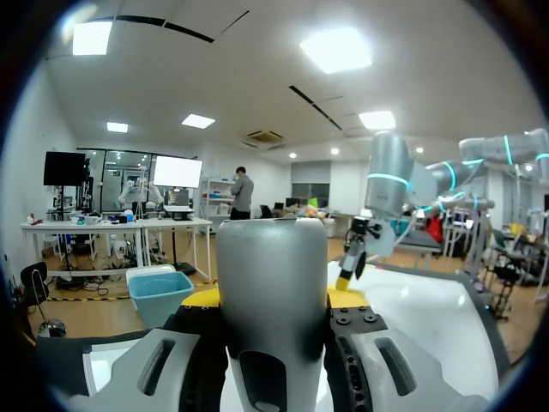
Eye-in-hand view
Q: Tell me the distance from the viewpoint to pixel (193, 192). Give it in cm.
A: about 491.2 centimetres
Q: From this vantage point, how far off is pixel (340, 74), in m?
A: about 1.675 metres
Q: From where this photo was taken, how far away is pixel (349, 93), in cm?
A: about 207.9 centimetres
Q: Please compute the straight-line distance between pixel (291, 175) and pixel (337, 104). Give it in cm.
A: about 399.5 centimetres
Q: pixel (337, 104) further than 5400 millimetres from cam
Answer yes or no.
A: no
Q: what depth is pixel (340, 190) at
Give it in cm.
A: about 539.5 centimetres
